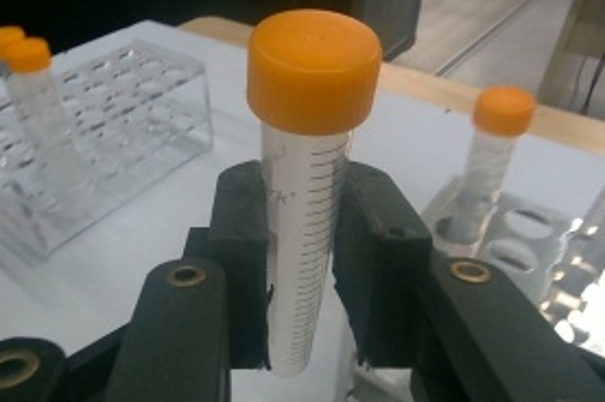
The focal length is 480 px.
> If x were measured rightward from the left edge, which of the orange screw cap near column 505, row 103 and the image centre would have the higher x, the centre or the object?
the object
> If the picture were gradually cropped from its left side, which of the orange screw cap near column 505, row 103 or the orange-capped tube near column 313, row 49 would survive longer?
the orange screw cap
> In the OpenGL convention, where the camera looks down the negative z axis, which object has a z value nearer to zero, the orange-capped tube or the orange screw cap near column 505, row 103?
the orange-capped tube
